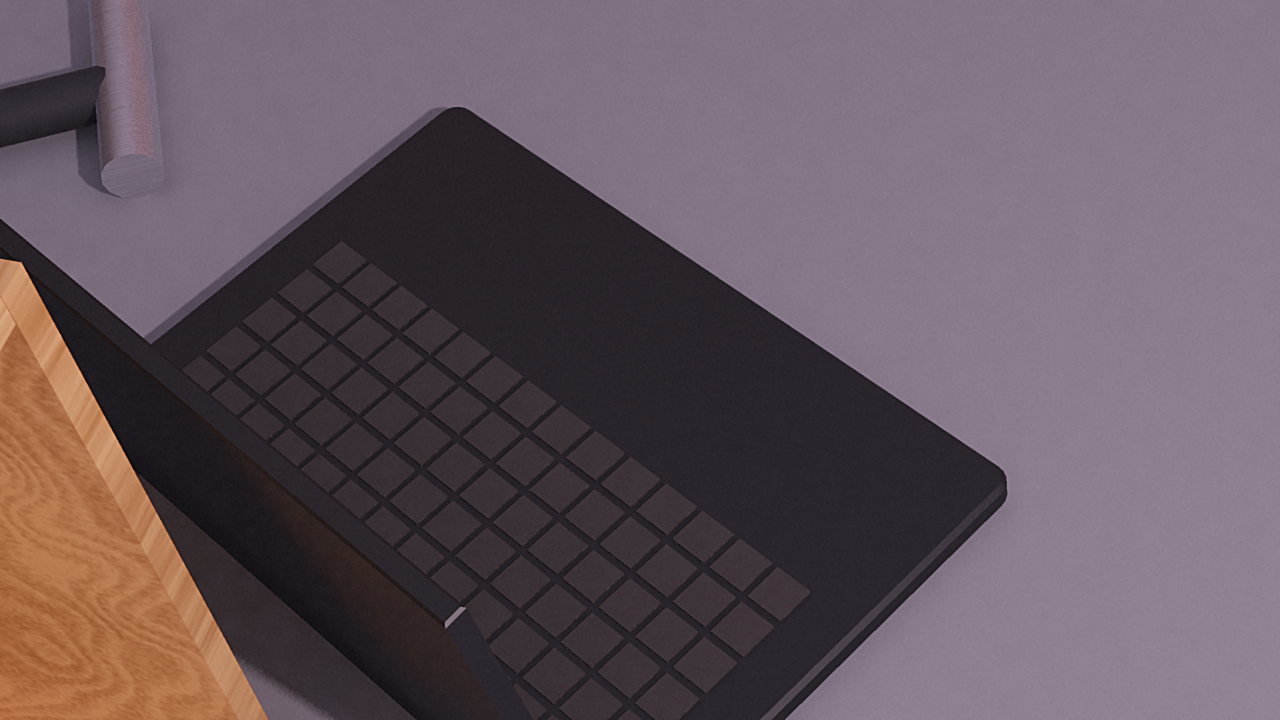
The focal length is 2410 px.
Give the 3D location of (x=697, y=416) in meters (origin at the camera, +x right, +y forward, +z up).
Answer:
(0.022, 0.911, -0.021)

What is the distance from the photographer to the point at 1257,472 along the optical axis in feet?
2.87

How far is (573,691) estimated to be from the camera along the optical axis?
33.30 inches

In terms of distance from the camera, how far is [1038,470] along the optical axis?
889mm

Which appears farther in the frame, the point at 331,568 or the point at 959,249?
the point at 959,249

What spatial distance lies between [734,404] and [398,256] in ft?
0.53

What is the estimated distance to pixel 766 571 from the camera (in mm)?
865

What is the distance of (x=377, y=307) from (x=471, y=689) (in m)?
0.30

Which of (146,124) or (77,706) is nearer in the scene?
(77,706)

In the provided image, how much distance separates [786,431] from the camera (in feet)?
2.96

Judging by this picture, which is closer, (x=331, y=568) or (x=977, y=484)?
(x=331, y=568)

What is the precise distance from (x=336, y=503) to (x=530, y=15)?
445 mm

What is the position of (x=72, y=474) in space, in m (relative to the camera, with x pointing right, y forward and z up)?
(-0.164, 0.697, -0.033)

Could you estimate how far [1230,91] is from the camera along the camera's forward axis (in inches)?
38.90

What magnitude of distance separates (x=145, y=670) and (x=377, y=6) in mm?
400

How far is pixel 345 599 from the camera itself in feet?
2.49

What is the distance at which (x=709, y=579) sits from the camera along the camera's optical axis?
2.838 feet

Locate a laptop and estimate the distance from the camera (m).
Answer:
[530,449], 0.912 m
